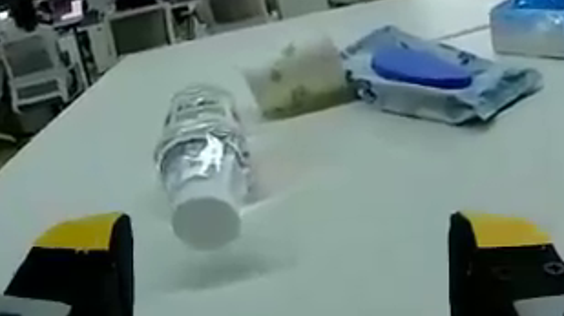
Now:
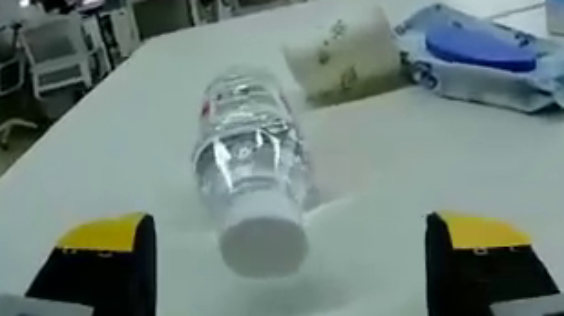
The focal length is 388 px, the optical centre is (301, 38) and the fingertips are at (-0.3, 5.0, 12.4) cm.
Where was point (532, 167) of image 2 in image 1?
[450, 170]
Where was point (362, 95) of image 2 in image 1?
[311, 110]
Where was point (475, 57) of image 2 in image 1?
[415, 75]
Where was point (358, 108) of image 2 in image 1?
[307, 121]
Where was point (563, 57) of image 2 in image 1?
[497, 74]
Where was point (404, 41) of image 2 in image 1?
[352, 60]
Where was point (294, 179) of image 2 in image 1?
[237, 177]
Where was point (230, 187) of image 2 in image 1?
[185, 178]
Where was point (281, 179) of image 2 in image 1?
[223, 174]
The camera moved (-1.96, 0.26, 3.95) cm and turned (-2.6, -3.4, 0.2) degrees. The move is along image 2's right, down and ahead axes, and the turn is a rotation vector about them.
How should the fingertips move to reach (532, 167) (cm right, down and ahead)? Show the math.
In image 1: (450, 170)
Lens distortion: too large to triangulate
Depth by eye ~ 16.8 cm
Right of the camera ~ 12.0 cm
Down from the camera ~ 6.7 cm
Offset = (right, down, depth) - fingertips = (12.0, 6.7, 16.8) - (-0.3, 5.0, 12.4) = (12.3, 1.7, 4.4) cm
Between the fingers? no
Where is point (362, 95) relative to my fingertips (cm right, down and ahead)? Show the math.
In image 1: (311, 110)
Lens distortion: small
With the camera's turn undone = (311, 110) rotated by (2.6, 3.4, -0.2) degrees = (334, 92)
Parallax in x = 334 - 362 = -28 px
Pixels from centre = 334 - 301 = 33 px
Depth = (focal length * move right - pixels from centre * move ahead) / parallax = (388 * (-1.96) - 33 * 3.95) / (-28) = (-760.48 - 130.35) / (-28) = -890.83 / (-28) = 31.8 cm
Right of the camera ~ 5.1 cm
Down from the camera ~ 4.8 cm
Offset = (right, down, depth) - fingertips = (5.1, 4.8, 31.8) - (-0.3, 5.0, 12.4) = (5.4, -0.2, 19.4) cm
Between the fingers? no
